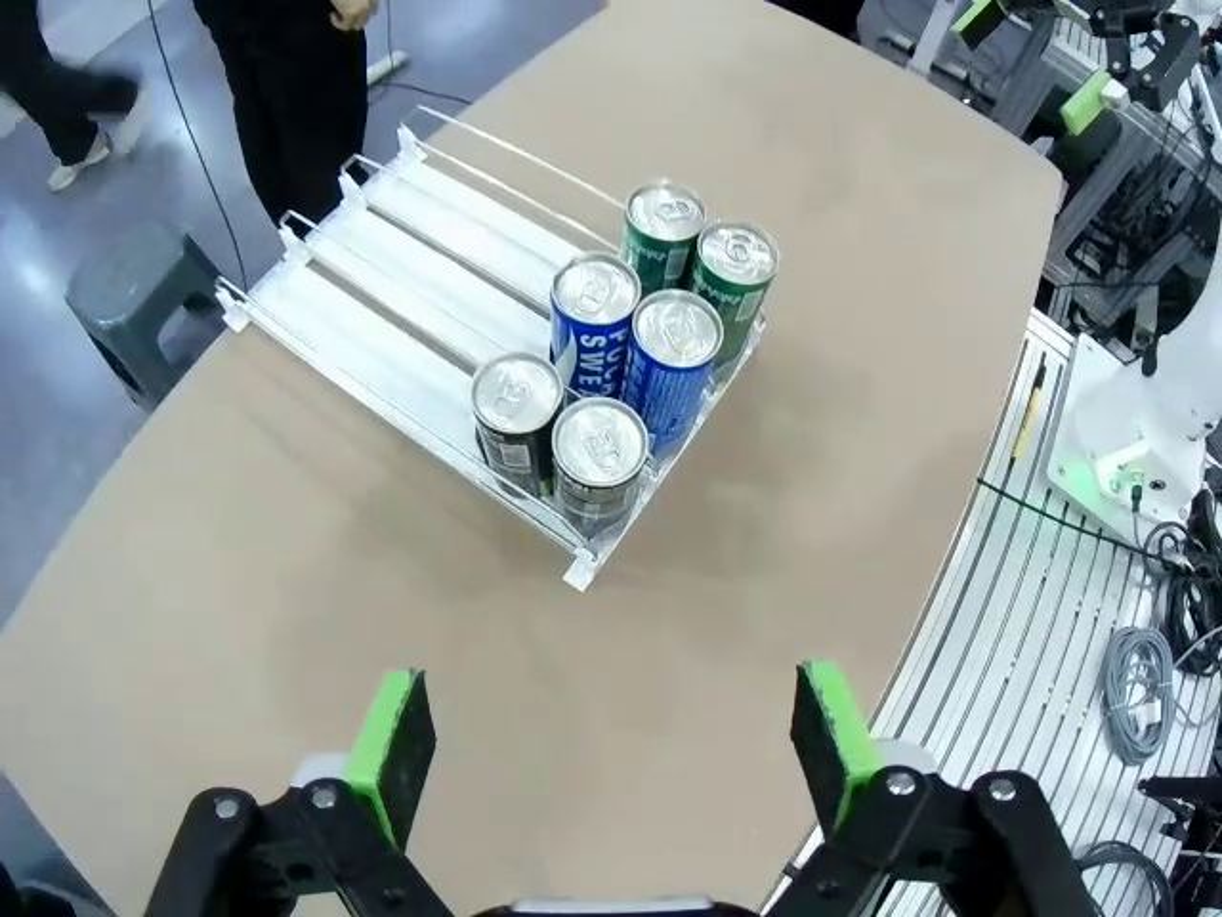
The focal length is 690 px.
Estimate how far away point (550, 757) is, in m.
0.422
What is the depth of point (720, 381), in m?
0.513
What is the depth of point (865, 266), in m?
0.591
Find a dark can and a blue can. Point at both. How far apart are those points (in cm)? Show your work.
Dark can: pixel (516, 386), depth ≈ 38.0 cm
Blue can: pixel (676, 325), depth ≈ 38.1 cm
Difference in the image plane ≈ 9.6 cm
Depth difference = 38.1 − 38.0 = 0.1 cm
Distance = √(difference in the image plane² + depth difference²) = √(9.6² + 0.1²) = 9.6 cm
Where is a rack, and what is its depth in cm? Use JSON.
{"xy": [422, 281], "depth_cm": 54.2}
